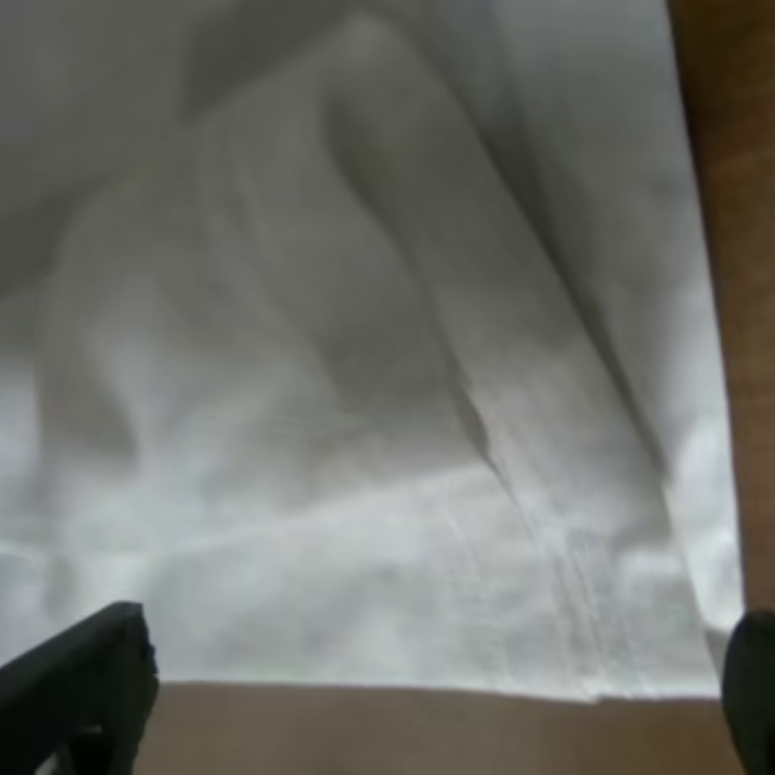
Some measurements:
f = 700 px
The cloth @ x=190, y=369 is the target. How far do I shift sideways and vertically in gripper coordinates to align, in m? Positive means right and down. (-0.05, -0.02)
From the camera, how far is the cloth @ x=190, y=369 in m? 0.13
